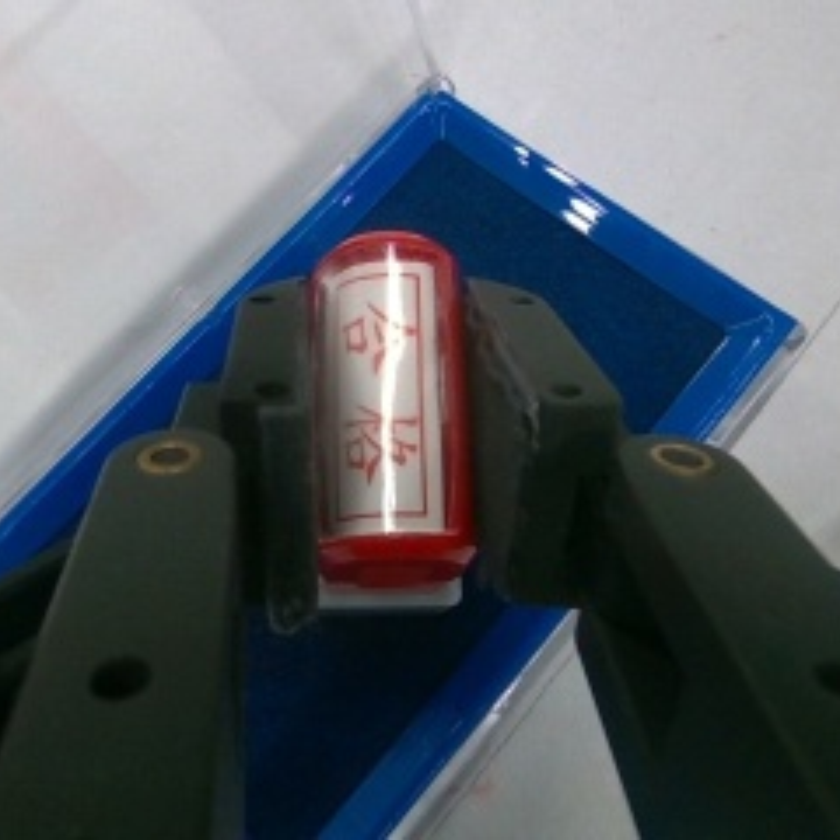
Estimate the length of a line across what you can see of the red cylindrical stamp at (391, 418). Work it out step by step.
Real size ≈ 4.9 cm
Endpoints: (385, 232), (398, 585)
Size in pixels = √((398 - 385)² + (585 - 232)²) = 353 px
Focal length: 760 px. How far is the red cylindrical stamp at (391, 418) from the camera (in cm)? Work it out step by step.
Depth = focal length × real size / size in pixels = 760 × 4.9 / 353 = 10.5 cm
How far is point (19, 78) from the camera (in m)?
0.186
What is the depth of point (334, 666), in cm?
12.3
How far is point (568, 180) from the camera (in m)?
0.145
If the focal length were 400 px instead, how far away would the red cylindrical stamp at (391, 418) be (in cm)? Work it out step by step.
Depth = focal length × real size / size in pixels = 400 × 4.9 / 353 = 5.6 cm
